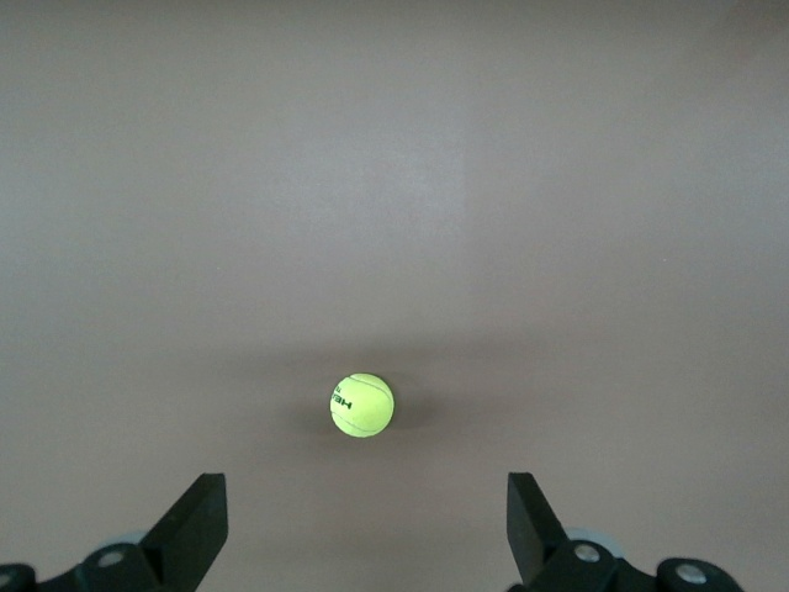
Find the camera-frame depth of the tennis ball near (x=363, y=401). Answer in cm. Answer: 47.4
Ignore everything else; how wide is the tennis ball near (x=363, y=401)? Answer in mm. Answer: 64
